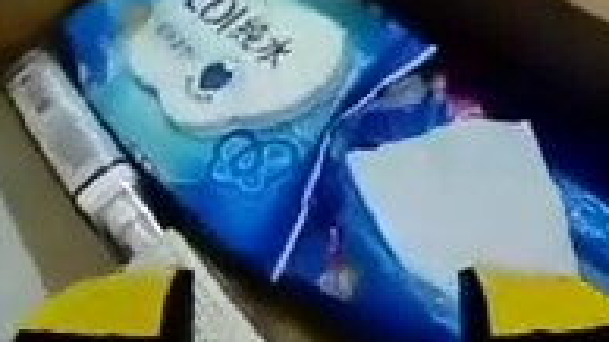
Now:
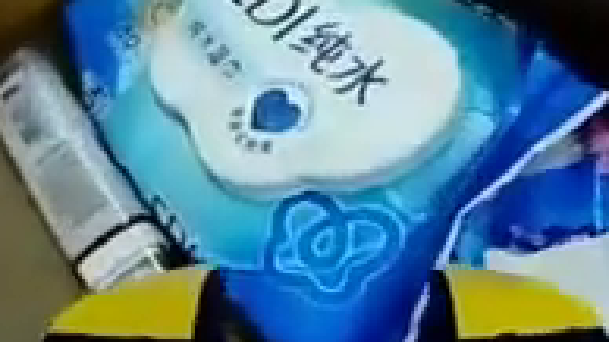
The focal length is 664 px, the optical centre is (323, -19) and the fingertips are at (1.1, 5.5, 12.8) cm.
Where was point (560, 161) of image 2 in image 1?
[412, 97]
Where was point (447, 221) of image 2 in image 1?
[326, 135]
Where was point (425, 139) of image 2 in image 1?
[317, 87]
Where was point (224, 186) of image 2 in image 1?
[180, 129]
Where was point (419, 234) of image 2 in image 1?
[313, 150]
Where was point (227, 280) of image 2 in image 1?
[179, 193]
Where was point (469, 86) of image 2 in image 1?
[349, 51]
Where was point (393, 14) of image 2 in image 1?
[300, 8]
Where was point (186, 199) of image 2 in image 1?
[153, 141]
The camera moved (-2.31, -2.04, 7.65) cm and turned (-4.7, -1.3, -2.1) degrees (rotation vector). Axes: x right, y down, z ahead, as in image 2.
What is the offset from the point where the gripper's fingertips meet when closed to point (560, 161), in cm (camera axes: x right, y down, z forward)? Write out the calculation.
In image 1: (412, 97)
Lens distortion: too large to triangulate
Depth by eye ≈ 14.4 cm
Right of the camera ≈ 5.5 cm
Down from the camera ≈ 4.2 cm
Offset = (right, down, depth) - fingertips = (5.5, 4.2, 14.4) - (1.1, 5.5, 12.8) = (4.4, -1.3, 1.6) cm
Between the fingers? no
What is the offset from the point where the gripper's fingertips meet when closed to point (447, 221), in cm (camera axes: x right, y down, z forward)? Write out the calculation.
In image 1: (326, 135)
Lens distortion: large, but it has little effect on this depth
Without the rotation = (326, 135) rotated by (4.7, 1.3, 2.1) degrees = (336, 79)
Disparity in y = 79 - 221 = -142 px
Pixels from centre = 79 - (-19) = 98 px
Depth = (focal length · move down - pixels from centre · move ahead) / disparity = (664 · (-2.04) - 98 · 7.65) / (-142) = (-1354.56 - 749.7) / (-142) = -2104.26 / (-142) = 14.8 cm
Right of the camera ≈ 2.9 cm
Down from the camera ≈ 5.7 cm
Offset = (right, down, depth) - fingertips = (2.9, 5.7, 14.8) - (1.1, 5.5, 12.8) = (1.8, 0.2, 2.0) cm
Between the fingers? no
